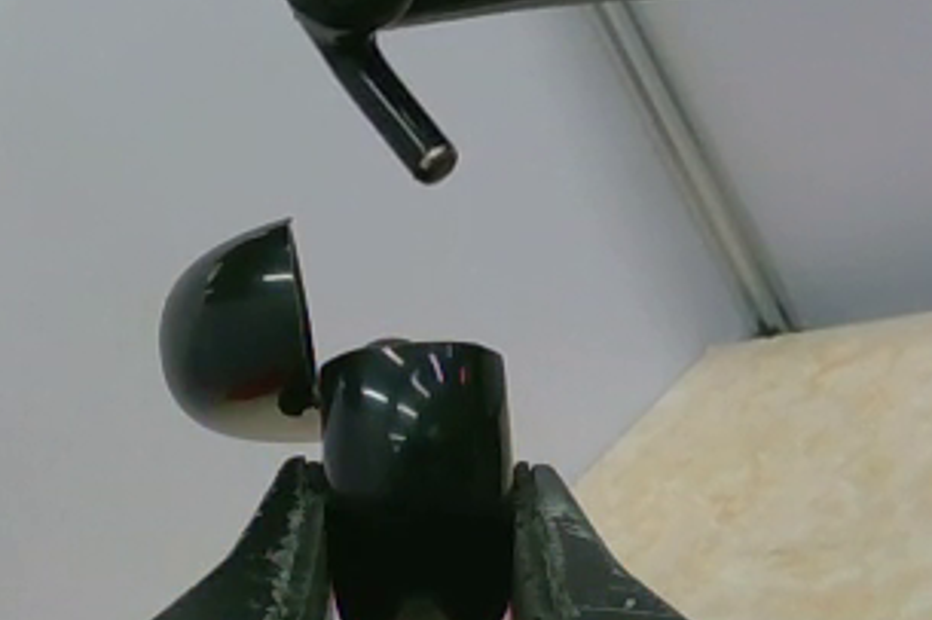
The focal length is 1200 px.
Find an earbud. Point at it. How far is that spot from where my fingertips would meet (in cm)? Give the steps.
Where the fingertips would meet: pixel (432, 498), depth ≈ 14.9 cm
Earbud: pixel (404, 416), depth ≈ 12.2 cm
Forward = object depth - fingertip depth = 12.2 - 14.9 = -2.7 cm
Right of the fingertips ≈ -0.3 cm
Down from the fingertips ≈ -1.2 cm
Total distance = √(forward² + right² + down²) = √((-2.7)² + (-0.3)² + (-1.2)²) = 3.0 cm
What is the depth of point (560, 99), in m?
0.94
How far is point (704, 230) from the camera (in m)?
1.02
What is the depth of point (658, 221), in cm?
99.4
